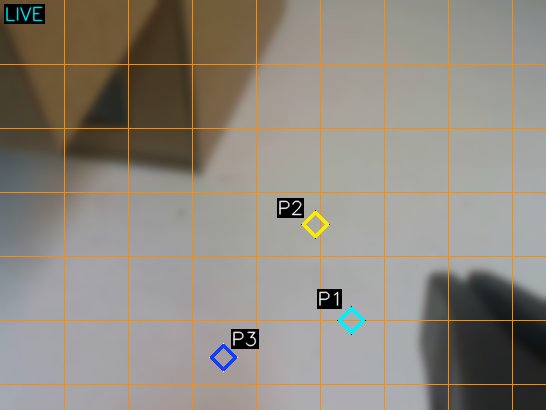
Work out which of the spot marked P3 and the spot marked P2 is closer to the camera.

the spot marked P3

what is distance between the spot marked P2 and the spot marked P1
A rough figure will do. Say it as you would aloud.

eight centimetres

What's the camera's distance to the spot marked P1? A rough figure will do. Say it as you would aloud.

twenty-eight centimetres

